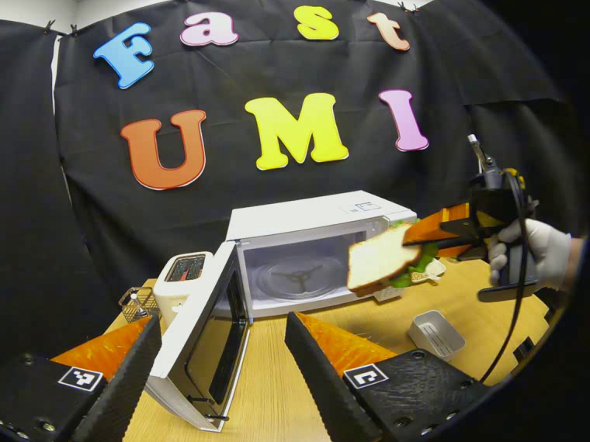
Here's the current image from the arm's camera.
Between the white toaster at (184,279) and the point at (336,374), the one lying at greater depth is the white toaster at (184,279).
Ranking the point at (151,225) and the point at (242,330) by depth, the farther comes out as the point at (151,225).
From the lens, the point at (342,259) is about 0.653 metres away.
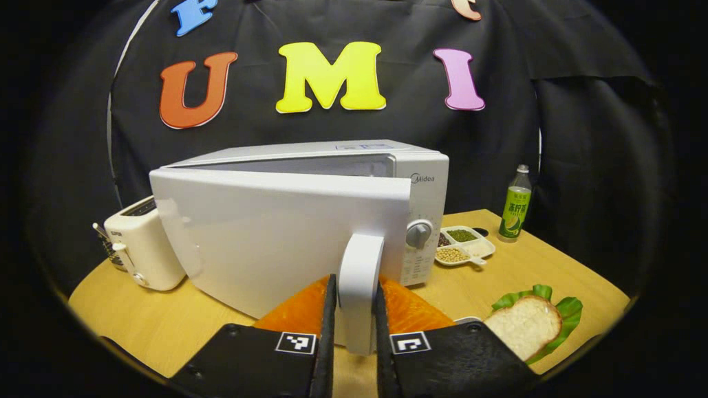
Between the point at (280,295) and the grey dial at (417,234), the one lying at greater depth is the grey dial at (417,234).
Ranking the microwave oven at (305,221) and the green-labelled bottle at (515,205) by depth, the farther comes out as the green-labelled bottle.
From the lens, the point at (177,213) is about 0.180 metres away.
